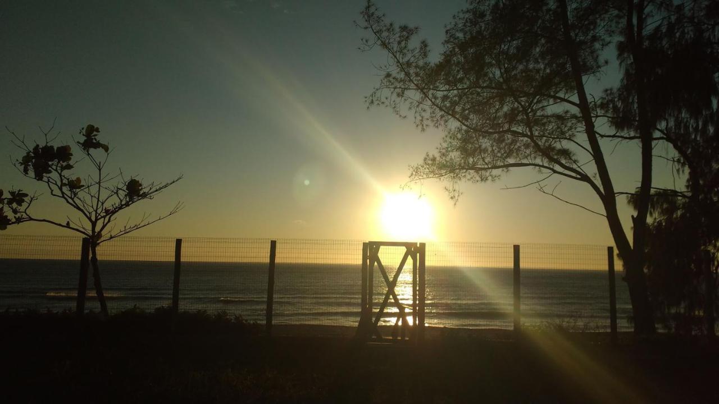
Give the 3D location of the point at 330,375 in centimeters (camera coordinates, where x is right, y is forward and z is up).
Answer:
(-43, 727, -259)

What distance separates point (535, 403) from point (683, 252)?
547 centimetres

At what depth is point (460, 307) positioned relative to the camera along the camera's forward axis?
103ft

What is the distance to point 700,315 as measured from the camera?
377 inches

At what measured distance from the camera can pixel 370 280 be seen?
386 inches

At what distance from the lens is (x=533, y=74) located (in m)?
11.9

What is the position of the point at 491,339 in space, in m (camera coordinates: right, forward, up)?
(2.64, 9.72, -2.75)

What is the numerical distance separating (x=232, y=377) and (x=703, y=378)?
7187mm

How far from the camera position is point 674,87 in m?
10.7

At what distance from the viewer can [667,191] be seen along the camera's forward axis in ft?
39.9

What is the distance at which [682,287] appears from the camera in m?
9.64

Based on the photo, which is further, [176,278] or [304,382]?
[176,278]

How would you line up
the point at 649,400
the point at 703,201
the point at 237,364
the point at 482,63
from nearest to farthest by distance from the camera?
1. the point at 649,400
2. the point at 237,364
3. the point at 703,201
4. the point at 482,63

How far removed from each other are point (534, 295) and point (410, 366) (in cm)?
3586

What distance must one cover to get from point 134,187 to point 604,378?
978 centimetres

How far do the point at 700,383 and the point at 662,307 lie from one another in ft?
9.76

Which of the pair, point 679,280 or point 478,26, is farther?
point 478,26

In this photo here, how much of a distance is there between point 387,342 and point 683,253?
20.1 ft

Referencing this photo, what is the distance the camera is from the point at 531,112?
12.0 m

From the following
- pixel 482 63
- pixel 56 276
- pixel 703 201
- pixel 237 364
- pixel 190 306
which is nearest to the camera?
pixel 237 364

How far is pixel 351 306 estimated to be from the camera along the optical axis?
29.7 m

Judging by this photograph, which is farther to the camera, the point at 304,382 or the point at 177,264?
the point at 177,264

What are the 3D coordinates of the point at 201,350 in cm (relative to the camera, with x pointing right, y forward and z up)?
(-281, 862, -264)
